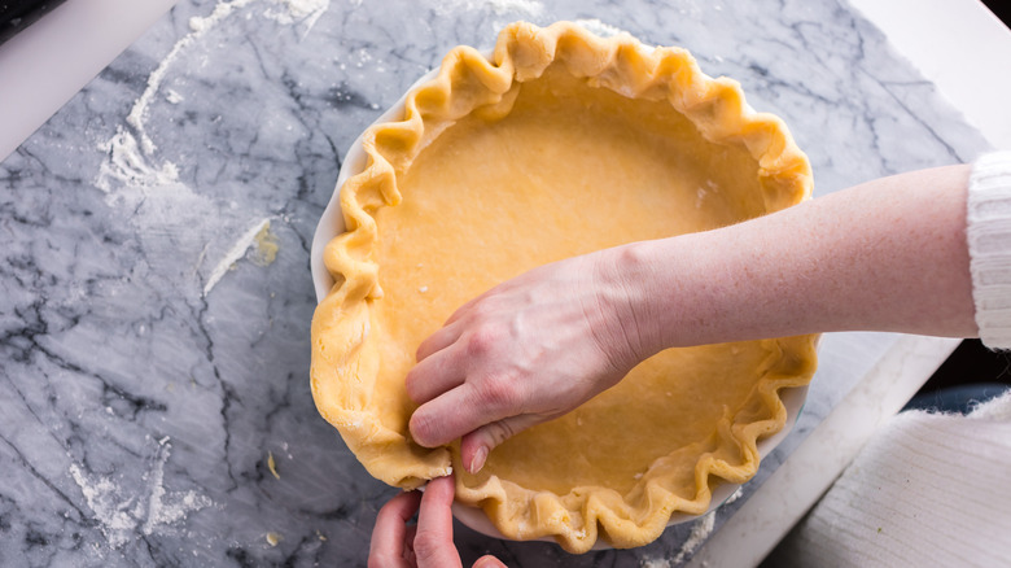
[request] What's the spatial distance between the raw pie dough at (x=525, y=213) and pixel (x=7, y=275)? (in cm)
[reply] 29.5 cm
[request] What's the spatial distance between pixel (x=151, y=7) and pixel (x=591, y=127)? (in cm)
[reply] 28.8 cm
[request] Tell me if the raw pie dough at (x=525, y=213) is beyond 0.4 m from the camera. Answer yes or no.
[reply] yes
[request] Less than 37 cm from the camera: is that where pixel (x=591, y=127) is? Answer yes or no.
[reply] no
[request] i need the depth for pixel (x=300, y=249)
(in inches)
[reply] 22.2 in
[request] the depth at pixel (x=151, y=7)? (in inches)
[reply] 23.8 in
